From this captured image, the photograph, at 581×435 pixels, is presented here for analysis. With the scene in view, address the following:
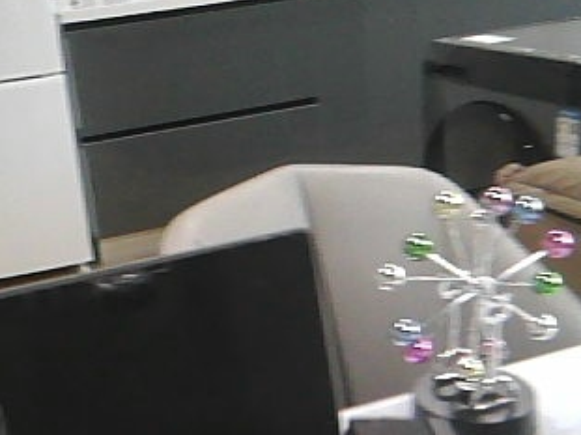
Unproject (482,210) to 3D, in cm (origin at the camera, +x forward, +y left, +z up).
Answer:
(77.8, -15.6, 0.5)

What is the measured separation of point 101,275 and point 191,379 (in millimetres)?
110

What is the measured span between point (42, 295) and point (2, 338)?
0.135 feet

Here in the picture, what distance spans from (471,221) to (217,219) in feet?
1.007

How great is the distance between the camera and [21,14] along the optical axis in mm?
2988

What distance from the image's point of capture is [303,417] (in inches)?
29.07

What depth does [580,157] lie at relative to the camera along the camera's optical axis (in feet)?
6.043

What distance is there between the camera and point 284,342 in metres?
0.725

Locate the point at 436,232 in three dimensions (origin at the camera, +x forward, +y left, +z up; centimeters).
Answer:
(106.4, -16.3, -1.8)

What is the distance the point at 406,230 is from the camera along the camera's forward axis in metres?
1.063

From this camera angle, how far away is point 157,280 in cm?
67.7

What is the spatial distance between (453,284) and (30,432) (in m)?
0.379

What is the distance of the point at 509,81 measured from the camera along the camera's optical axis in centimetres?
219.1

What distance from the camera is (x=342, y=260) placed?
3.518 ft

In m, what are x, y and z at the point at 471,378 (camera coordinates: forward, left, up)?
(0.811, -0.155, -0.139)

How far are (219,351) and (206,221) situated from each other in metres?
0.334

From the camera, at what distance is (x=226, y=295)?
0.701 metres
